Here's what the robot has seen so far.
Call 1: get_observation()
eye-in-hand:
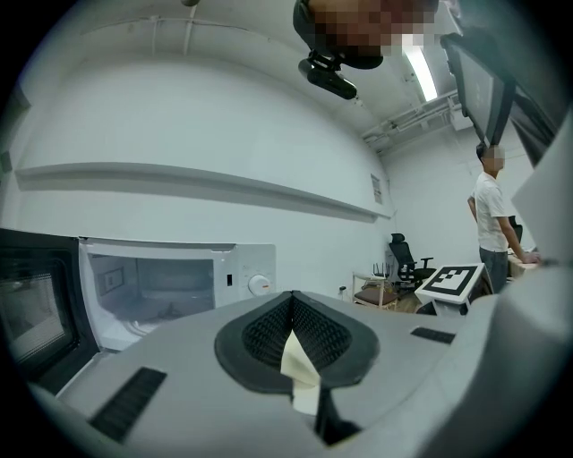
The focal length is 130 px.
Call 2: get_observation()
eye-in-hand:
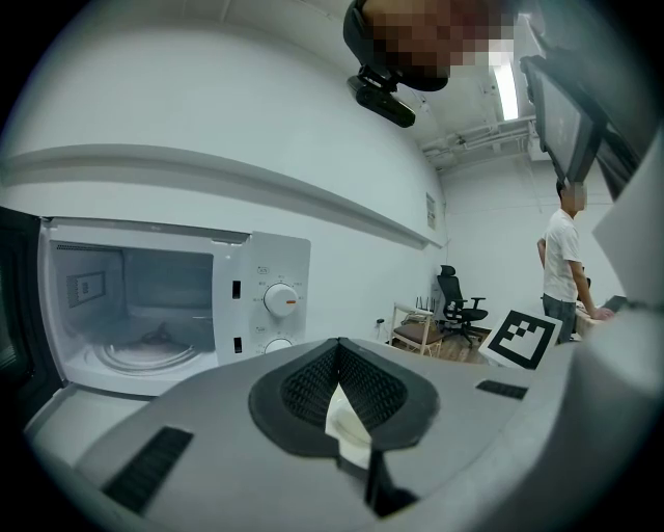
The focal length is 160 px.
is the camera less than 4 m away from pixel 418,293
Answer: yes
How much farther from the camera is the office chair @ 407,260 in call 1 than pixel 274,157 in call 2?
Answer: 1.112 m
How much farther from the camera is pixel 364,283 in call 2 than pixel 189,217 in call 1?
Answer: 0.641 m
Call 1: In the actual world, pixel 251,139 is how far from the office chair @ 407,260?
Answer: about 2.870 m
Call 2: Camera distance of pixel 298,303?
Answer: about 0.201 m
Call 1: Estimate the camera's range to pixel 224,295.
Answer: about 0.238 m
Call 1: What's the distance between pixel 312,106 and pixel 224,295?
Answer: about 2.247 m
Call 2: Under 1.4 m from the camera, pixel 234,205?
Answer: yes
